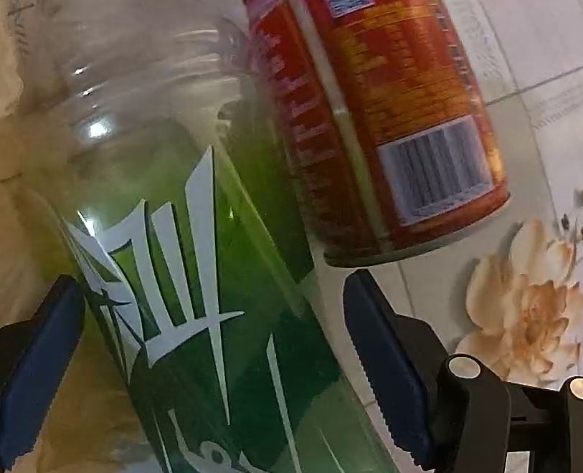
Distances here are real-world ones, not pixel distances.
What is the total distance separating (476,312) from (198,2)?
0.163 meters

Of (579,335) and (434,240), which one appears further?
(579,335)

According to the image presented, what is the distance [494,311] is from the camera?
17.6 centimetres

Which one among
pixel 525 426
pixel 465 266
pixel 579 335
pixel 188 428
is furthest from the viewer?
pixel 579 335

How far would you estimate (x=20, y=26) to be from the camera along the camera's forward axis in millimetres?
117

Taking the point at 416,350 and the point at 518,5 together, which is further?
the point at 518,5

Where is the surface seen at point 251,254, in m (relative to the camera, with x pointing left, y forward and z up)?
(0.008, 0.090, -0.004)

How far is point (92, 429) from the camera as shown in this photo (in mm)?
121

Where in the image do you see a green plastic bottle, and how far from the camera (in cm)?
[228, 344], 9.0 cm

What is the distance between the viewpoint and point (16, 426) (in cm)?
6.3

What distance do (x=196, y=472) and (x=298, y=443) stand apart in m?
0.026

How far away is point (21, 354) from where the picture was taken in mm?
72

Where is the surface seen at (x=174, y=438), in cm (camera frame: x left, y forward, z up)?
(2.6, 9.5, -4.9)

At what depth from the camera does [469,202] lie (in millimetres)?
106

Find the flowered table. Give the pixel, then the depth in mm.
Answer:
[566,58], 190 mm

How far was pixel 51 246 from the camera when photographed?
106 mm

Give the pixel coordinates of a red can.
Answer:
(371, 101)

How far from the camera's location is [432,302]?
16.6cm

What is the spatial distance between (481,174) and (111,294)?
0.308 ft
